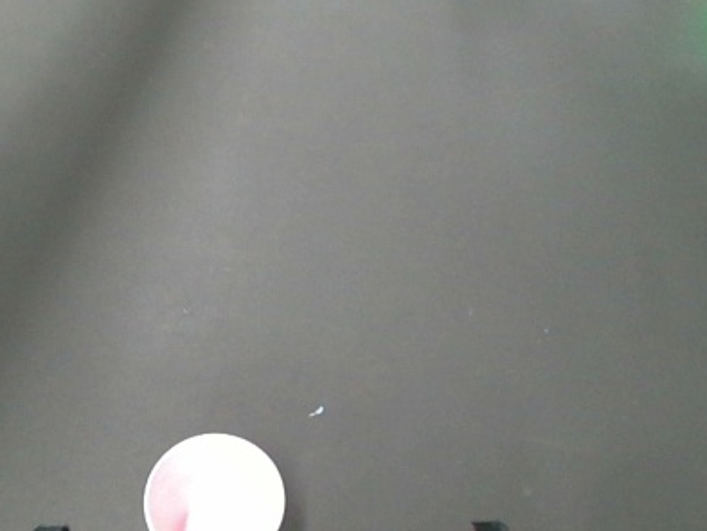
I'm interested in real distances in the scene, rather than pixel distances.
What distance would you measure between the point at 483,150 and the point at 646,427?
1.037ft

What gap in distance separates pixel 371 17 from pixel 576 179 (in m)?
0.313

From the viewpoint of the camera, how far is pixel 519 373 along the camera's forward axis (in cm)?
56.1

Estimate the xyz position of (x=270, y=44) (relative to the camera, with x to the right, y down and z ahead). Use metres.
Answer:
(-0.091, -0.241, 0.773)

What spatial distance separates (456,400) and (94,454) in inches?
10.48

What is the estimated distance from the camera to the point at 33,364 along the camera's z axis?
48.6cm

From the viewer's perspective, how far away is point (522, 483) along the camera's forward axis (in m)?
0.501

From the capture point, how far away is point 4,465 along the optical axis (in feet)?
1.437

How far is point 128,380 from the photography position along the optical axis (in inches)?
19.41

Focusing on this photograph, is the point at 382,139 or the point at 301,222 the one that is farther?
the point at 382,139

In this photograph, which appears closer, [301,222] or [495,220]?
[301,222]

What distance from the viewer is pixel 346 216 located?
63.3 centimetres

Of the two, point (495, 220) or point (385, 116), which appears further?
point (385, 116)

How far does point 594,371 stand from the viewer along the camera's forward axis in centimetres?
57.6

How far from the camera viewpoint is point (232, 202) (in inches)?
24.35

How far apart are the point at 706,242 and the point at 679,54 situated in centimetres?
32.9

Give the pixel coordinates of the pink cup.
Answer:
[213, 508]

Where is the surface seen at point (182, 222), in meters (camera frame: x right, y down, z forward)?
(-0.147, -0.037, 0.594)
